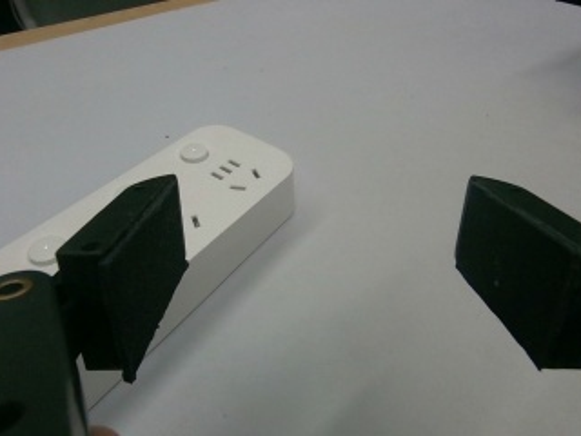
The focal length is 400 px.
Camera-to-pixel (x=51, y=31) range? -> ~42.9 centimetres
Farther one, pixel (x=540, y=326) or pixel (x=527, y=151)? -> Pixel (x=527, y=151)
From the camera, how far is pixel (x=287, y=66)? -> ~36.5 centimetres
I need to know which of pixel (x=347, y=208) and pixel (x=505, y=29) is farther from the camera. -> Pixel (x=505, y=29)
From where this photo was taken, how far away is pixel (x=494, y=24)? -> ~45.4 centimetres
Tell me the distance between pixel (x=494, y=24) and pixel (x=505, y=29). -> ~1.8 centimetres
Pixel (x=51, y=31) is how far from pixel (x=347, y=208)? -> ~40.6 centimetres
